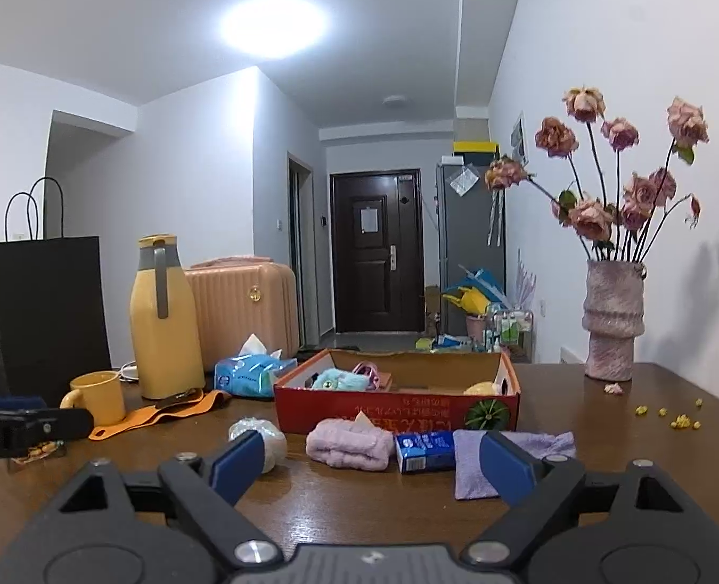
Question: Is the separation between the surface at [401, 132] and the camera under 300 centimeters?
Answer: No

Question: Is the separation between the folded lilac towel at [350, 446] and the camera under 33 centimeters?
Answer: No

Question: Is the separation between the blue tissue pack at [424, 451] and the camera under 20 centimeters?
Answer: No

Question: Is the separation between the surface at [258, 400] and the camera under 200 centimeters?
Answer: Yes

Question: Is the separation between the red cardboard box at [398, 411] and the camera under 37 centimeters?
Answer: No

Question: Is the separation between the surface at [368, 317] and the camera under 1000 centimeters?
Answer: Yes

